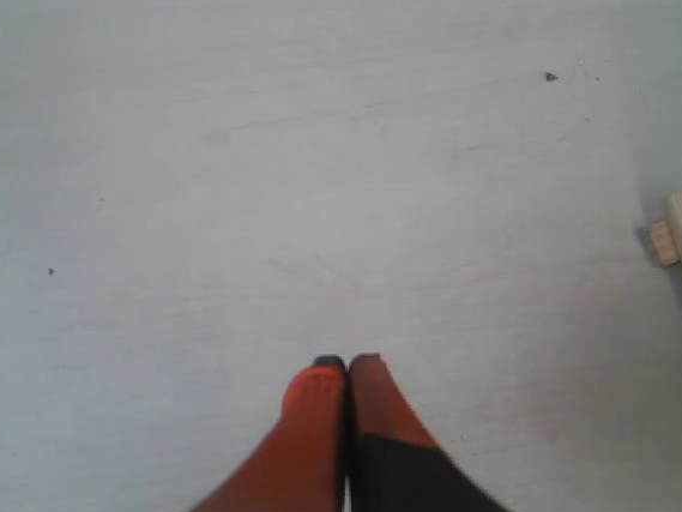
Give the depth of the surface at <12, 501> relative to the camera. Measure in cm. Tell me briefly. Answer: The range from the camera to the surface at <12, 501> is 21.7 centimetres.
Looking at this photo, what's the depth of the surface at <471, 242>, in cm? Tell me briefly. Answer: From the viewpoint of this photo, the surface at <471, 242> is 24.7 centimetres away.
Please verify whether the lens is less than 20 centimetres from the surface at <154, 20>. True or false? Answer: false
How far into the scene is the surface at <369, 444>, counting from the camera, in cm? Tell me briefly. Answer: The camera is separated from the surface at <369, 444> by 8.4 centimetres.
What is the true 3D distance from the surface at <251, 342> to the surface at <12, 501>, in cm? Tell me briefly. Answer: Straight-line distance, the surface at <251, 342> to the surface at <12, 501>: 10.0 centimetres.
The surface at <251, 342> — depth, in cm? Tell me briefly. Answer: Measured from the camera, the surface at <251, 342> is 23.3 centimetres away.
